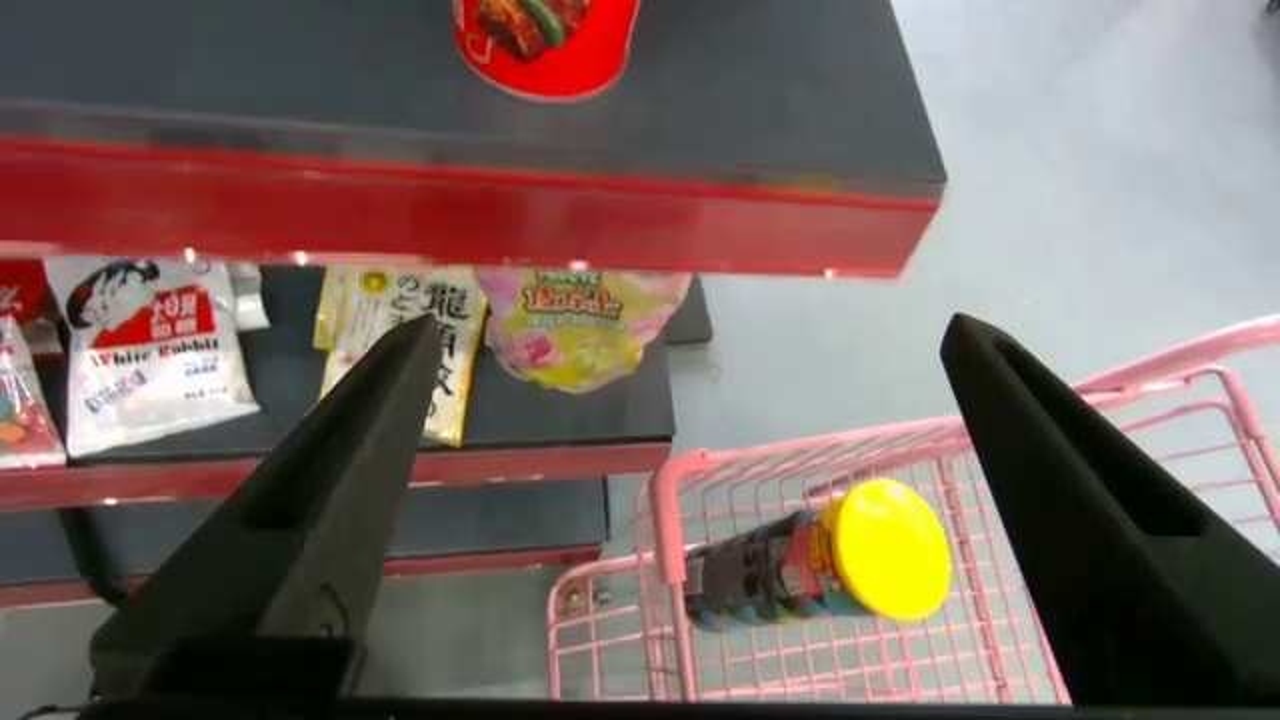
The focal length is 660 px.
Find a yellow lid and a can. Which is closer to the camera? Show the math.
Yellow lid: pixel (891, 553), depth ≈ 32.5 cm
Can: pixel (545, 47), depth ≈ 20.6 cm
Depths: 20.6 < 32.5
Closer to the camera: can
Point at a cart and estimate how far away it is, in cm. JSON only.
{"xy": [629, 653], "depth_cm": 100.4}
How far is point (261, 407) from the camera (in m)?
0.572
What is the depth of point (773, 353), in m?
1.333
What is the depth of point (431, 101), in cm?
22.1
